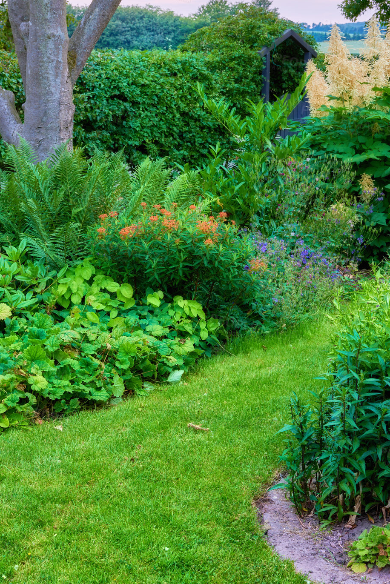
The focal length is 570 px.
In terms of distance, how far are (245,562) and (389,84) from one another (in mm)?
6812

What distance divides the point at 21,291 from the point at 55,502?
81.5 inches

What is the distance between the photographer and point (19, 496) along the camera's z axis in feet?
9.42

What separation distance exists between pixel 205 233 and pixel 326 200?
8.71 ft

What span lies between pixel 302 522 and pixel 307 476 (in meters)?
0.21

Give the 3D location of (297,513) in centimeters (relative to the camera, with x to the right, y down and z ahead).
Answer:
(49, 105, 274)

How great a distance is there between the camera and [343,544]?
2505 millimetres

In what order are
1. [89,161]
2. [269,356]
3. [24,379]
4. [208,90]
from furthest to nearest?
[208,90] > [89,161] > [269,356] > [24,379]

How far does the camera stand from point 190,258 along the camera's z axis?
467cm

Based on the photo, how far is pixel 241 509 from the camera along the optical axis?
2.75 m

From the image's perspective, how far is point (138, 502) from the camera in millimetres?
2800

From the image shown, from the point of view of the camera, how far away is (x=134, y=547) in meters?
2.47

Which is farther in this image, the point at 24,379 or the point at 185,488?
the point at 24,379

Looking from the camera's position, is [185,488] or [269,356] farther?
[269,356]

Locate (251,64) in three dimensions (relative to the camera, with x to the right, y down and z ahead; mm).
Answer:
(1590, -6417, 16105)

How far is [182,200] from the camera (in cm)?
552

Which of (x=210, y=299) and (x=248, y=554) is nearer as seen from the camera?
(x=248, y=554)

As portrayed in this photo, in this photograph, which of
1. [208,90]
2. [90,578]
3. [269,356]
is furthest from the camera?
[208,90]

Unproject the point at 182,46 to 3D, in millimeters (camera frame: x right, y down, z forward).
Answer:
(-375, -7303, 16870)

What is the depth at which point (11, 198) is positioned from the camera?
5.17 metres

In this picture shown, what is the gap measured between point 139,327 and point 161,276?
0.47 meters

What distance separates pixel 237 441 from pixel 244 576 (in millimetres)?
1101

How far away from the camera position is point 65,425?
3660 millimetres
